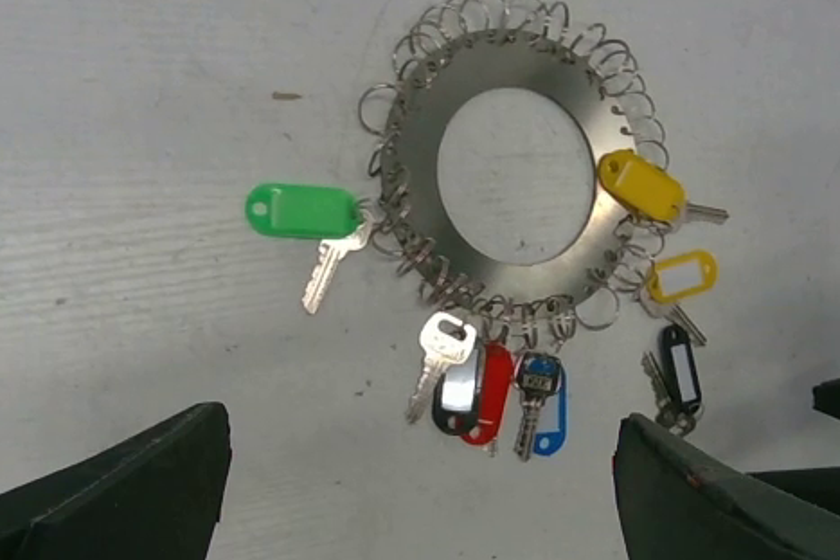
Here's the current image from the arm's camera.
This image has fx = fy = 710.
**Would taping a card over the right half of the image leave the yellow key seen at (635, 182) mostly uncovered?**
no

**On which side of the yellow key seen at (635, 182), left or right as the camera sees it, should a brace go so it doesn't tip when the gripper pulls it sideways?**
left

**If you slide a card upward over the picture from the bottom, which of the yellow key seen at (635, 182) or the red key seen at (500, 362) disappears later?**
the yellow key

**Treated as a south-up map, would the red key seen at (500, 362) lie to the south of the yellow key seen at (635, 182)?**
no

